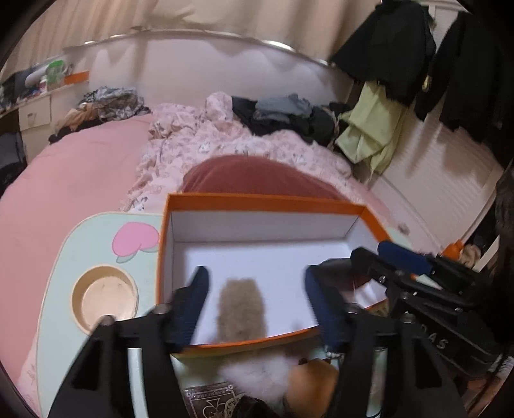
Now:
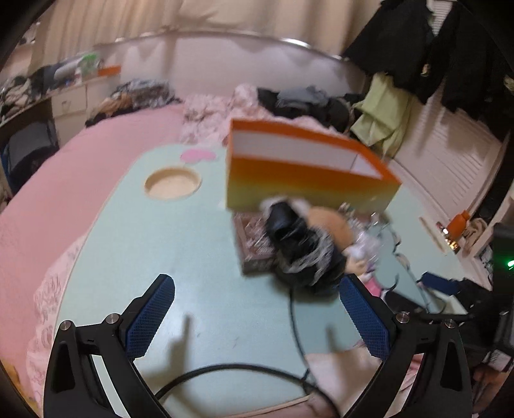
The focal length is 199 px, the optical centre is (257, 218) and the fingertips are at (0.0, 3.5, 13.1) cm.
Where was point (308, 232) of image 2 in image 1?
out of view
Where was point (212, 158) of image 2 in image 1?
[154, 242]
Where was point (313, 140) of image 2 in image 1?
[295, 211]
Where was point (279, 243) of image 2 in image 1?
out of view
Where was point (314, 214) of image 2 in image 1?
[294, 383]
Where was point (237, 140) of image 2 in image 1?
[178, 224]
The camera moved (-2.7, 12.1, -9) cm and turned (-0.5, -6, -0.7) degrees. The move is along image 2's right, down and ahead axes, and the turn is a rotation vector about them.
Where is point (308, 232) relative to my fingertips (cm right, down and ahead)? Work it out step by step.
Same point in image 1: out of view, so can't triangulate
Estimated depth ≈ 13.6 cm
Right of the camera = (x - centre x) · depth / focal length = (308 - 257) · 13.6 / 199 = 3.5 cm
Down from the camera = (y - centre y) · depth / focal length = (232 - 218) · 13.6 / 199 = 1.0 cm
From the fingertips = (right, down, depth) - fingertips = (3.5, 1.0, 13.6) - (0.0, 3.5, 13.1) = (3.5, -2.5, 0.5) cm
If I closed now, would that point be between the fingertips? no
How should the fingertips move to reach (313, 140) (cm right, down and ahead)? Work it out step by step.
Same point in image 1: (295, 211)
Lens distortion: too large to triangulate
Estimated depth ≈ 30.0 cm
Right of the camera ≈ 9.3 cm
Down from the camera ≈ -12.8 cm
From the fingertips = (right, down, depth) - fingertips = (9.3, -12.8, 30.0) - (0.0, 3.5, 13.1) = (9.3, -16.3, 16.9) cm
If I closed now, would that point be between the fingertips? no
